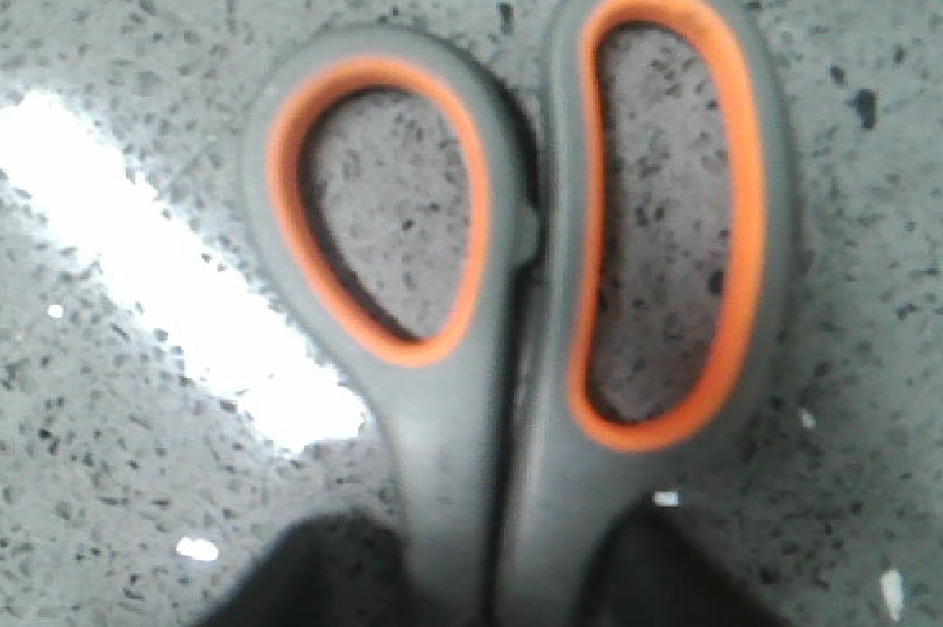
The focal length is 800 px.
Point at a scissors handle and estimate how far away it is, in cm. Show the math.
Location: (585, 465)
Edge pixels: (538, 326), (770, 348)
Span in the image = √((770 − 538)² + (348 − 326)²) = 233 px
Real span ≈ 3.3 cm
Distance from the camera = focal length × real span ÷ span in the image = 800 × 3.3 ÷ 233 = 11.3 cm
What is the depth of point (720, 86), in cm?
11.5
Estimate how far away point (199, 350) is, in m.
0.126
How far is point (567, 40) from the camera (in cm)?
11.3
